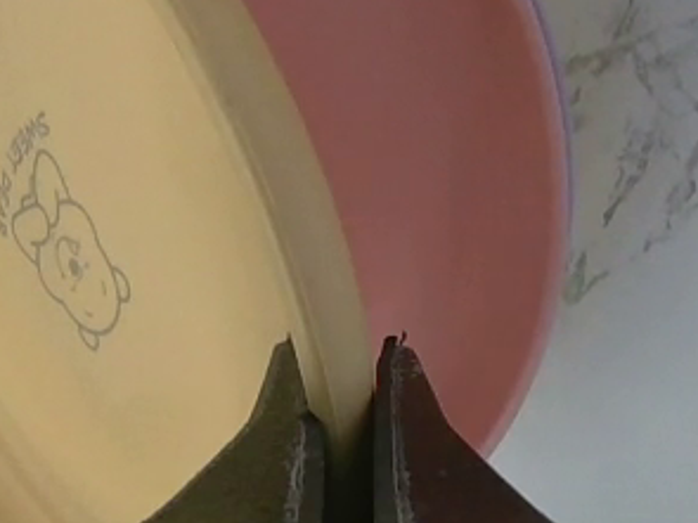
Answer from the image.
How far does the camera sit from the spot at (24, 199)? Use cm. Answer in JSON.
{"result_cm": 18.9}
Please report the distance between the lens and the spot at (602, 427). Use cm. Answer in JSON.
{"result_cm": 24.2}
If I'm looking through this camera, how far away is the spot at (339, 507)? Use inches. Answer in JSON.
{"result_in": 4.0}
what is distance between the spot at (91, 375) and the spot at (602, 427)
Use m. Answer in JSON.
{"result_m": 0.131}
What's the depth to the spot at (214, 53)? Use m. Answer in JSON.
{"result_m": 0.107}
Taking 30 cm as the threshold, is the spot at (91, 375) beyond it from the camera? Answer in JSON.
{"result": false}
